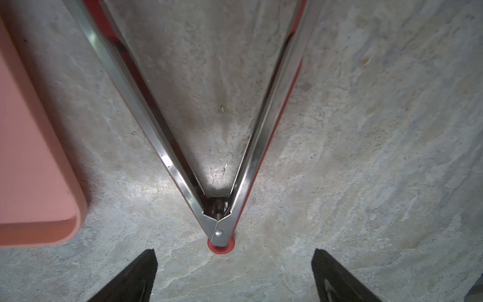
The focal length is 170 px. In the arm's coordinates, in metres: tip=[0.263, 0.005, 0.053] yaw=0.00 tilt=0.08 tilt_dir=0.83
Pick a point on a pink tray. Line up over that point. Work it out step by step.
Pink tray: at (42, 199)
Going straight down, the gripper lands at: (233, 222)
Offset right in the picture ≈ -0.135 m
Offset up in the picture ≈ 0.013 m
Picture right, in the arm's axes = (cos(yaw), sin(yaw)) = (cos(0.00), sin(0.00)) = (1.000, 0.000)
Picture up, in the arm's axes = (-sin(yaw), cos(yaw)) = (0.000, 1.000)
Move = offset right × picture right + offset up × picture up = -0.135 × (1.000, 0.000) + 0.013 × (0.000, 1.000) = (-0.135, 0.013) m
Target = tip + move = (0.263, 0.005) + (-0.135, 0.013) = (0.128, 0.018) m
Length of the move = √((-0.135)² + 0.013²) = 0.136 m
Lined up before moving (within 0.02 m)? 0.136 ≥ 0.02, so no
